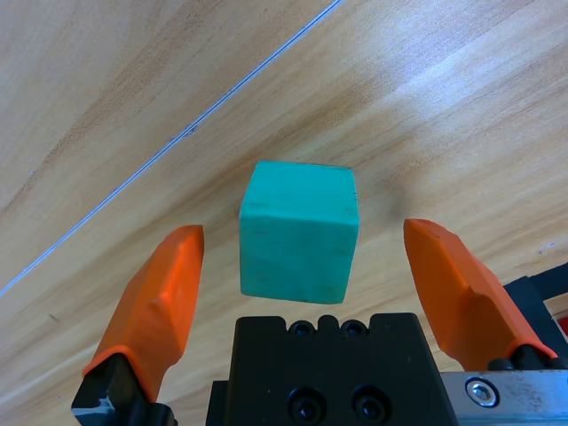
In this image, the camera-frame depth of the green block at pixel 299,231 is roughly 5 inches.
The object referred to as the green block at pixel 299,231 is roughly 2 inches long.
